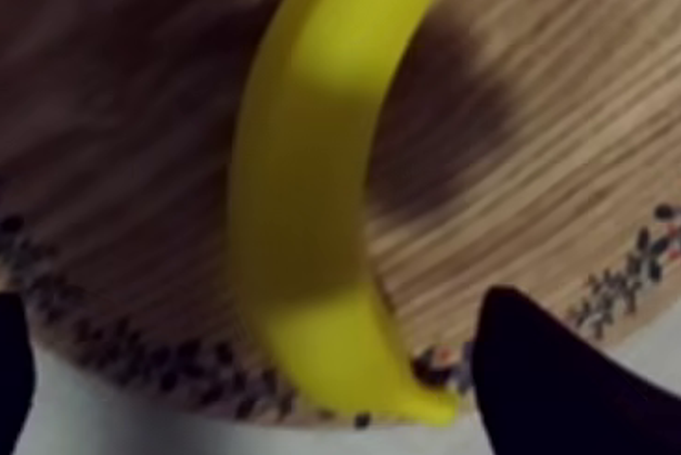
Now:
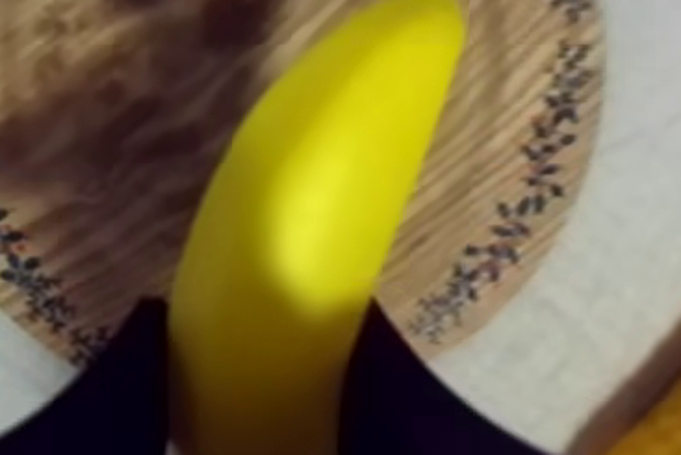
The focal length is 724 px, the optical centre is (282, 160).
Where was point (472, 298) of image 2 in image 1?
[654, 277]
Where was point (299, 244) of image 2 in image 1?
moved
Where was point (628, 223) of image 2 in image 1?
out of view
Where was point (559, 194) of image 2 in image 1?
out of view
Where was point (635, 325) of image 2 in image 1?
out of view
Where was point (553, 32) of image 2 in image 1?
out of view
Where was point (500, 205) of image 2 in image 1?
out of view
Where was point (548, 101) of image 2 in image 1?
out of view
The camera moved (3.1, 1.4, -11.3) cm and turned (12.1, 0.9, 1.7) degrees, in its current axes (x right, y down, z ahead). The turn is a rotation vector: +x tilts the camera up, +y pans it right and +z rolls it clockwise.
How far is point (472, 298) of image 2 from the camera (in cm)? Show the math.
In image 1: (654, 277)
Lens distortion: too large to triangulate
Estimated depth: about 30.1 cm
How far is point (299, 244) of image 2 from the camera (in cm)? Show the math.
In image 1: it moved, so can't triangulate
Estimated depth: about 10.3 cm
